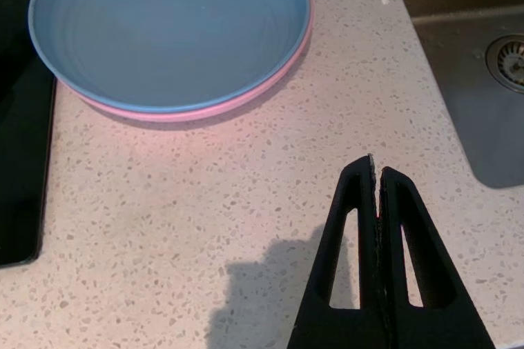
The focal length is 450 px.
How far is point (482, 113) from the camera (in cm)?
58.7
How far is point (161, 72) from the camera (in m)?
0.317
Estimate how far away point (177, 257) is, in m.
0.264
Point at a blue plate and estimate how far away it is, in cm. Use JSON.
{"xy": [170, 18], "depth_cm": 34.7}
